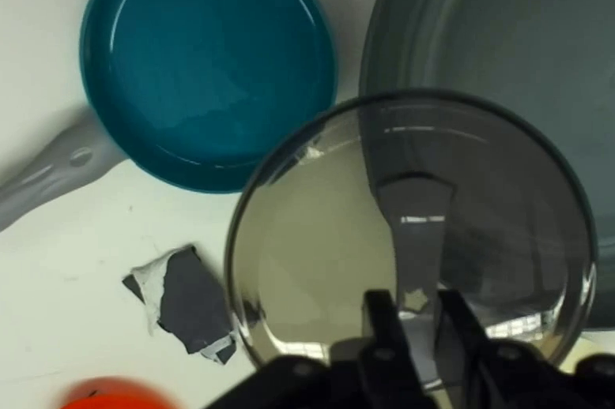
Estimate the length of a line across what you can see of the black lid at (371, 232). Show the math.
Actual size ≈ 11.1 cm
Edge pixels: (247, 190), (588, 307)
Apparent size = √((588 - 247)² + (307 - 190)²) = 361 px
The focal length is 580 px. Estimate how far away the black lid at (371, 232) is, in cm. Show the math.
Distance = focal length · actual size / apparent size = 580 · 11.1 / 361 = 17.8 cm
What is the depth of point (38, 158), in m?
0.290
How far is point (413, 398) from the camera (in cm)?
10.4
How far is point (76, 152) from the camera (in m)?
0.286
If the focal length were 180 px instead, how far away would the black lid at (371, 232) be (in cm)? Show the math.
Distance = focal length · actual size / apparent size = 180 · 11.1 / 361 = 5.5 cm
